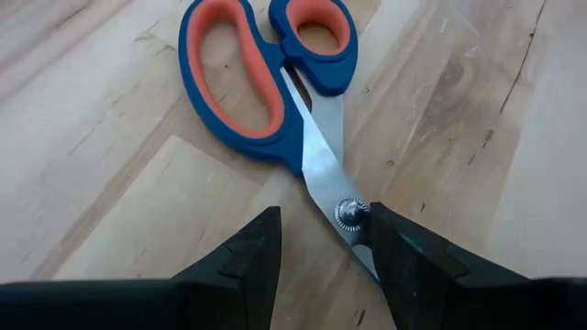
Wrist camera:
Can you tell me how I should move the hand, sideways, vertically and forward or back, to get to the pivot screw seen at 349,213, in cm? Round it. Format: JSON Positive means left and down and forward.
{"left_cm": -1, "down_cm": -1, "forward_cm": -2}
